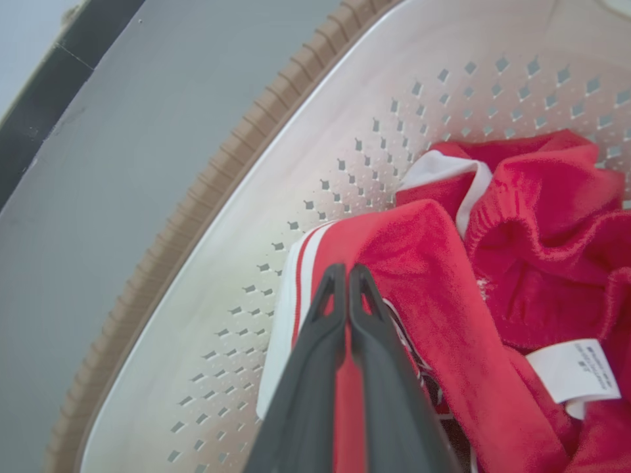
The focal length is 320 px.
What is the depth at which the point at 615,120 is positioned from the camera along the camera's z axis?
0.128 meters

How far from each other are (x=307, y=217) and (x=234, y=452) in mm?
145

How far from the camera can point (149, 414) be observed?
0.485ft

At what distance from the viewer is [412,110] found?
172 millimetres

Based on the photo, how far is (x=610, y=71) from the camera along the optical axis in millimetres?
115

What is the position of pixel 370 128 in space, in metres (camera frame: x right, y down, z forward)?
(0.028, -0.055, 0.163)

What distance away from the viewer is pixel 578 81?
127 mm

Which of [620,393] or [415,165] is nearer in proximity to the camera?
[620,393]

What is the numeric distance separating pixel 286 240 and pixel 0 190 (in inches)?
19.11

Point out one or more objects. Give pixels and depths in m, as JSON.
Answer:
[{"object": "small white tag", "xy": [574, 370], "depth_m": 0.128}]

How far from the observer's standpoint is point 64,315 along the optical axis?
0.376 m

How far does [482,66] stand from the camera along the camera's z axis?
0.145 meters

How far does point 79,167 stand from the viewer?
0.415m

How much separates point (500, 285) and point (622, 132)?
9.3cm

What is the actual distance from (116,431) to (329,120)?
16.0 cm

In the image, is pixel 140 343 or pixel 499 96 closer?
pixel 140 343

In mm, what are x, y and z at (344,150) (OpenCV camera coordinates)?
(15, -43, 160)

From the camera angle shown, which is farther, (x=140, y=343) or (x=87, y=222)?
(x=87, y=222)
